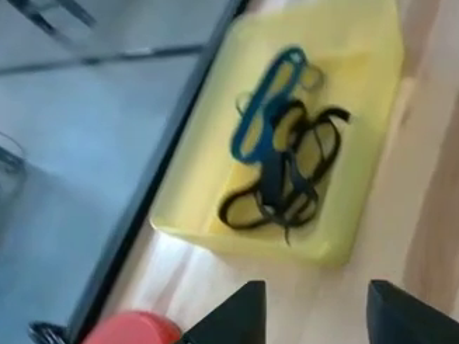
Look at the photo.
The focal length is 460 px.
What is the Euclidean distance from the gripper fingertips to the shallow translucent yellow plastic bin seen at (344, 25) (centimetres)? Around 41.1cm.
